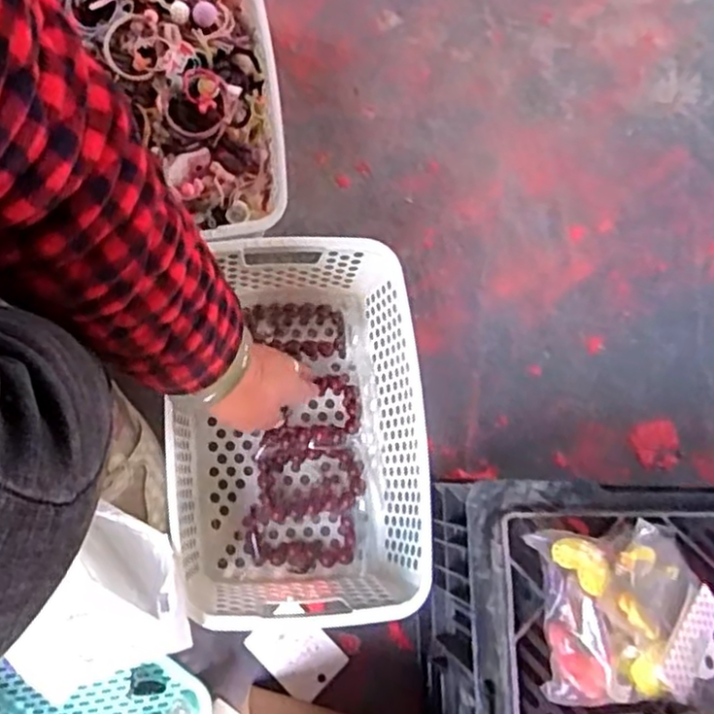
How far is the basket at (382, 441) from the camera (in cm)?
58.8
